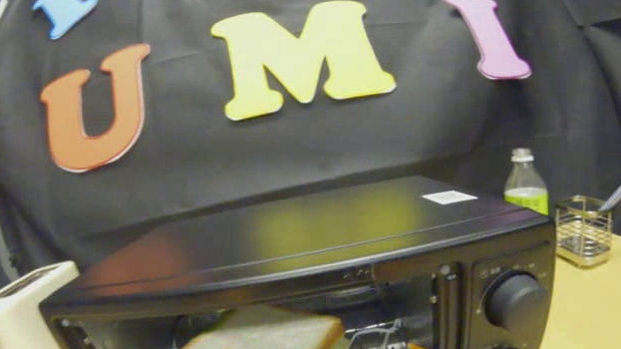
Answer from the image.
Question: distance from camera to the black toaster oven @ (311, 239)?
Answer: About 18.8 centimeters from the camera.

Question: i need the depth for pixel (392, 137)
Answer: Maybe 63.2 centimeters.

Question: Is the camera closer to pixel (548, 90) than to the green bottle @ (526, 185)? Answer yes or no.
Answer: No

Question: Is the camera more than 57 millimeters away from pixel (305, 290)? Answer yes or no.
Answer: Yes

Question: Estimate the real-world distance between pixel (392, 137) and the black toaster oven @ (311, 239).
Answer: roughly 49.0 centimeters

